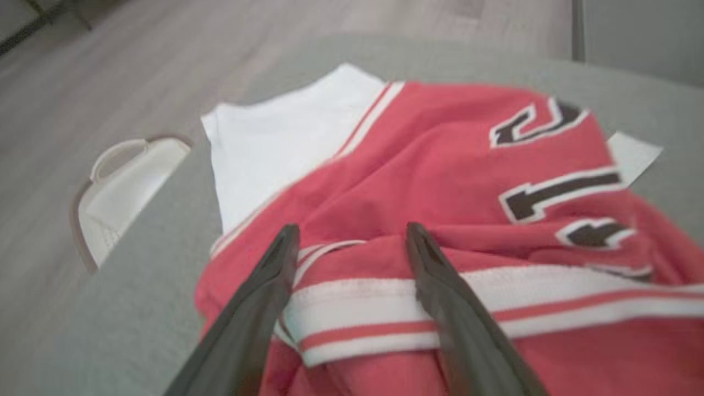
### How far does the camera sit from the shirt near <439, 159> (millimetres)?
119 millimetres.

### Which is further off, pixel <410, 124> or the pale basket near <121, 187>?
The pale basket near <121, 187>.

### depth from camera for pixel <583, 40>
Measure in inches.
24.4 inches.

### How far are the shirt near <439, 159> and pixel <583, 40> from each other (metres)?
0.820 metres.

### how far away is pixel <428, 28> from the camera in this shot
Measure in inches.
35.6 inches.

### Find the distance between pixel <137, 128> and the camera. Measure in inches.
29.3 inches.

